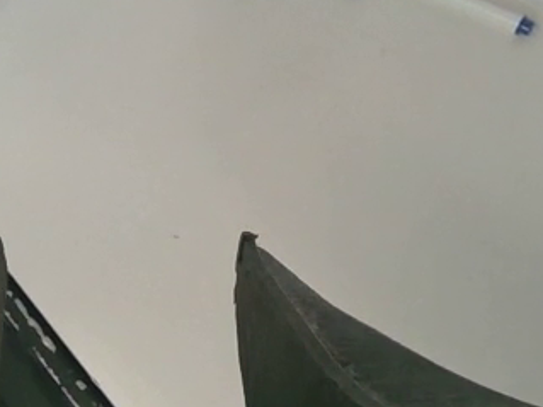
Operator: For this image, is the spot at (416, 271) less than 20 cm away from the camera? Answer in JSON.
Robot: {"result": false}
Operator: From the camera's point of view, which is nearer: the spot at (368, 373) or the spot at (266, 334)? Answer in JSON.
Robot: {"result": "spot at (368, 373)"}
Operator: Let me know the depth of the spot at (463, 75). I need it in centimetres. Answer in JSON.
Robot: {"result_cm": 39.4}
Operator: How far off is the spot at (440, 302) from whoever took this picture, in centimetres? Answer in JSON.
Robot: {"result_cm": 36.0}
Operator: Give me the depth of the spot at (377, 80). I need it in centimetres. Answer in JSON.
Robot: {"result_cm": 40.1}
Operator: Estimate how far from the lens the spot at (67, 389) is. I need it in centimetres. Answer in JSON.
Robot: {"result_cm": 37.1}
